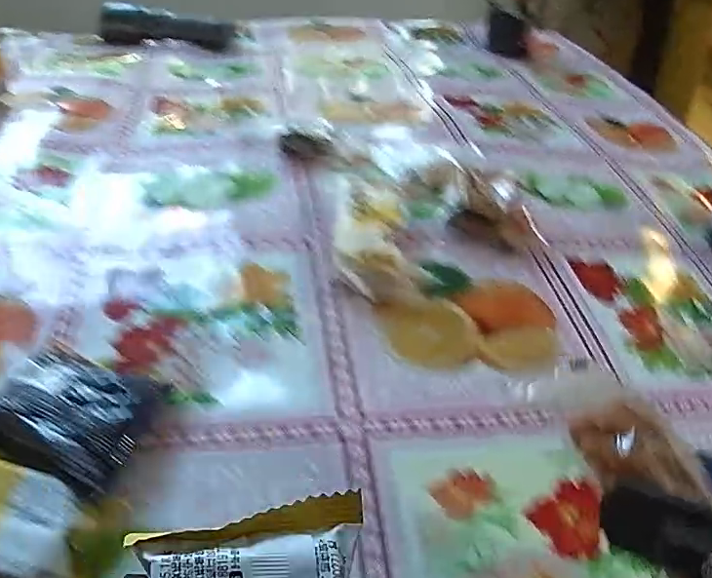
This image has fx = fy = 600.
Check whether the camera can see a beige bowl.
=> No.
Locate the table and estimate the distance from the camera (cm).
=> (454, 385), 23.4 centimeters
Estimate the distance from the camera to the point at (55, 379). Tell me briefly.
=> Looks like 19.3 centimeters.
